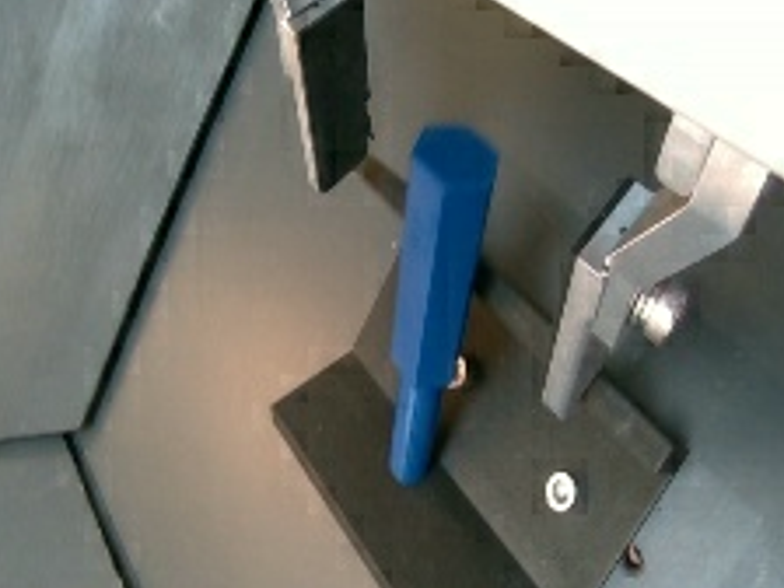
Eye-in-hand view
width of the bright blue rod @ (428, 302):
2 centimetres
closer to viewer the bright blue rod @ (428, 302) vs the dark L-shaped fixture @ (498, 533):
the bright blue rod
